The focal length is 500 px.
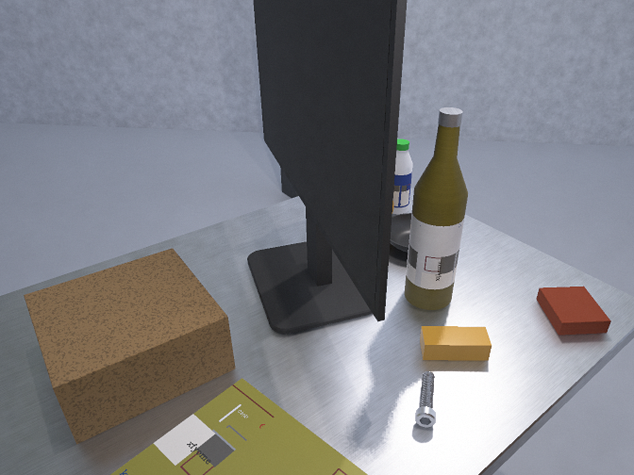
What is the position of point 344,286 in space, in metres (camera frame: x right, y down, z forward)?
(0.045, 0.078, 0.799)

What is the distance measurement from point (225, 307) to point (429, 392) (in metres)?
0.34

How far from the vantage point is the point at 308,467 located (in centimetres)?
48.2

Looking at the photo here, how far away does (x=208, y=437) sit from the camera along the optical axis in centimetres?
51.6

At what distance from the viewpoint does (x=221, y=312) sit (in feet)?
2.06

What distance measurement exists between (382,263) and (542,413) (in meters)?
0.30

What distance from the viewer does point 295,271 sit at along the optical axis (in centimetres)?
83.5

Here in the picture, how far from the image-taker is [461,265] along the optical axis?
85.8 cm

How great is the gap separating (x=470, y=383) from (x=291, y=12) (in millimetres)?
524

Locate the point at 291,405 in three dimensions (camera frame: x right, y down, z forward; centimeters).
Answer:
(-3.0, 20.6, 61.4)

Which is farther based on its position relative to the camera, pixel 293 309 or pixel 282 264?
pixel 282 264

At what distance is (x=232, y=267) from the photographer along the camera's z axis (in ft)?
2.85

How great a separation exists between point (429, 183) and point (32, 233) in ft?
7.46

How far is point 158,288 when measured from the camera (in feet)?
2.20

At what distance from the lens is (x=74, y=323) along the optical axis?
0.62 metres

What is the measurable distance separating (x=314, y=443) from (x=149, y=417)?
0.724 feet

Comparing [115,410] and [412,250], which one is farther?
[412,250]

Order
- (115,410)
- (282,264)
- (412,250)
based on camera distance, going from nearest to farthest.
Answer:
(115,410), (412,250), (282,264)

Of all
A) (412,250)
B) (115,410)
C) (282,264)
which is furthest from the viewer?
(282,264)

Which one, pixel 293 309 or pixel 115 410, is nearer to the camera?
pixel 115 410

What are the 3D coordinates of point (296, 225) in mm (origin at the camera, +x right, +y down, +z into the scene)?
(-39, -23, 984)

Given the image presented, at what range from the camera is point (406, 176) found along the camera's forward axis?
97.5cm

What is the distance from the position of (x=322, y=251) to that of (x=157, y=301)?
24.8cm
